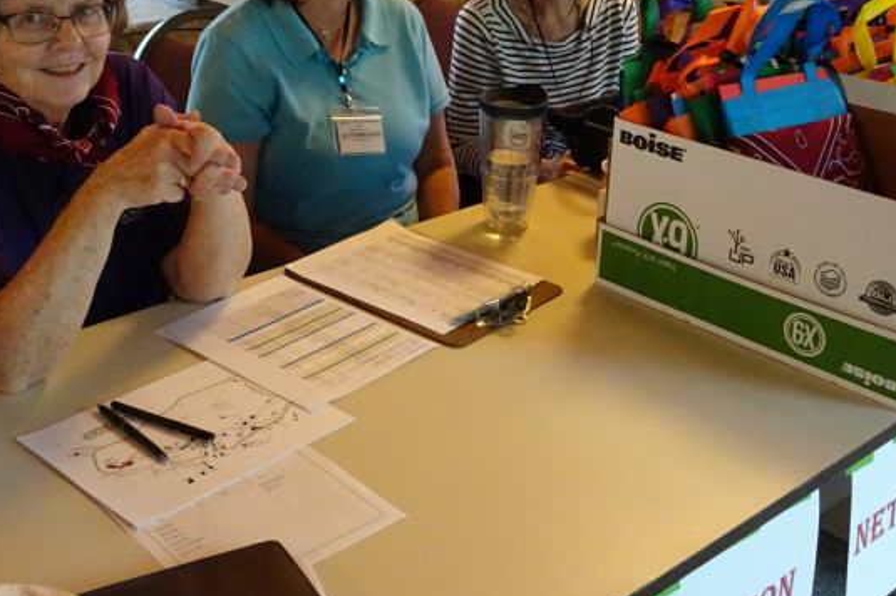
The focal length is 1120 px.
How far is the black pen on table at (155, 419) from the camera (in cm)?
110.1
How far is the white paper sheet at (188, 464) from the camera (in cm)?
106.8
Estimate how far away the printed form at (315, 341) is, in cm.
127.4
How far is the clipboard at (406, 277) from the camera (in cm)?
132.8
